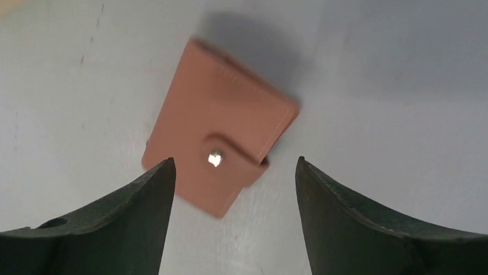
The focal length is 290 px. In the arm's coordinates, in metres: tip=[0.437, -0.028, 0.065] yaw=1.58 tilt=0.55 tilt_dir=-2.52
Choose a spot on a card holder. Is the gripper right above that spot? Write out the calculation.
Card holder: pixel (225, 118)
Where the gripper would land: (249, 142)
Gap right in the picture ~ -0.015 m
Gap up in the picture ~ 0.013 m
Picture right, in the arm's axes = (cos(yaw), sin(yaw)) = (cos(1.58), sin(1.58)) = (-0.009, 1.000)
Picture up, in the arm's axes = (-sin(yaw), cos(yaw)) = (-1.000, -0.009)
Move = gap right * picture right + gap up * picture up = -0.015 * (-0.009, 1.000) + 0.013 * (-1.000, -0.009) = (-0.013, -0.015) m
Target = tip + move = (0.437, -0.028) + (-0.013, -0.015) = (0.424, -0.043) m
Distance to move = sqrt((-0.013)**2 + (-0.015)**2) = 0.01985 m
Lined up (within 0.02 m)? 0.01985 < 0.02, so yes
